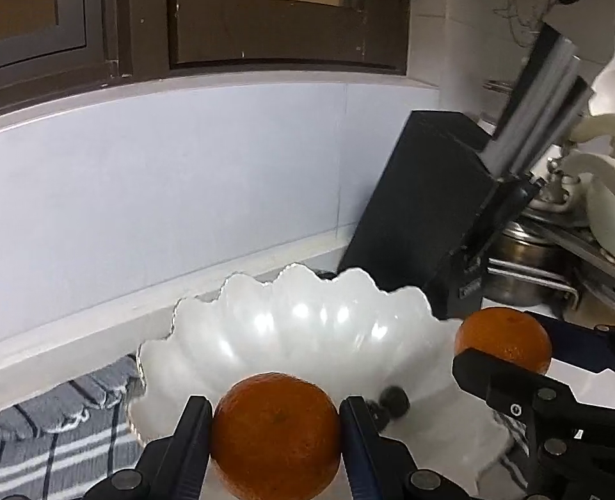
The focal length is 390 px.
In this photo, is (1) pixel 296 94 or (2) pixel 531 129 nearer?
(2) pixel 531 129

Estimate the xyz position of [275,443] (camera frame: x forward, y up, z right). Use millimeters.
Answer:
(99, -53, -8)

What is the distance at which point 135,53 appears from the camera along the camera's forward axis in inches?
12.88

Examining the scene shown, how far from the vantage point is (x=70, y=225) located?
29.4 centimetres

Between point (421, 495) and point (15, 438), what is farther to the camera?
point (15, 438)

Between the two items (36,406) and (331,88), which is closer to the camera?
(36,406)

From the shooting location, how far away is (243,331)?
0.360 metres

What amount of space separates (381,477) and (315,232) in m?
0.418

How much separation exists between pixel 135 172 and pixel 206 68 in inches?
5.72

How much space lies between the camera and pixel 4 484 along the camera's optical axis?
208 mm

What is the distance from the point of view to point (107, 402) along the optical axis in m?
0.302

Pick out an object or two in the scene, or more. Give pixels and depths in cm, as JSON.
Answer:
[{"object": "white scalloped bowl", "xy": [311, 319], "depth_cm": 38.4}, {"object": "orange mandarin", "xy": [276, 444], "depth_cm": 9.9}]

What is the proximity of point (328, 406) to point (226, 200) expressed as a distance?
0.304 metres

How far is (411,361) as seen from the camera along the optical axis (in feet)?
1.134

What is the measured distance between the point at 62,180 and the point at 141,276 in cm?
12.7

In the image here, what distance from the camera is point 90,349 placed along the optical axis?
33.0 centimetres

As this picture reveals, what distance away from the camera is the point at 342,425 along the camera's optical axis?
11.0 centimetres

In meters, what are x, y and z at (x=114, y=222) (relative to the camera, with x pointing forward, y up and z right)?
(0.321, 0.029, -0.171)
